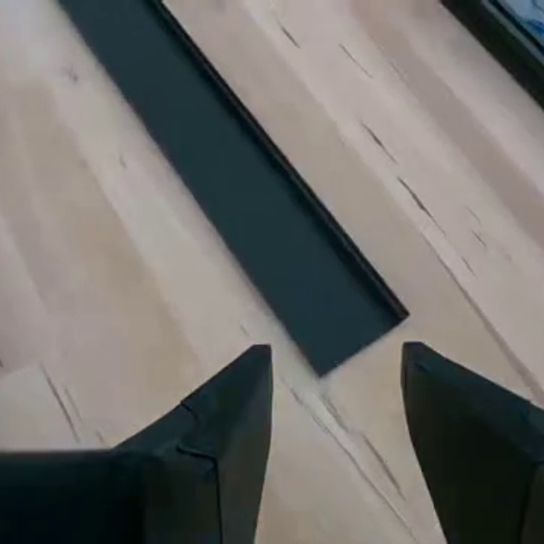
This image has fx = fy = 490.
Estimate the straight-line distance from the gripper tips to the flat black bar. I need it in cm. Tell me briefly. The Euclidean distance from the gripper fingertips to the flat black bar is 14.9 cm.
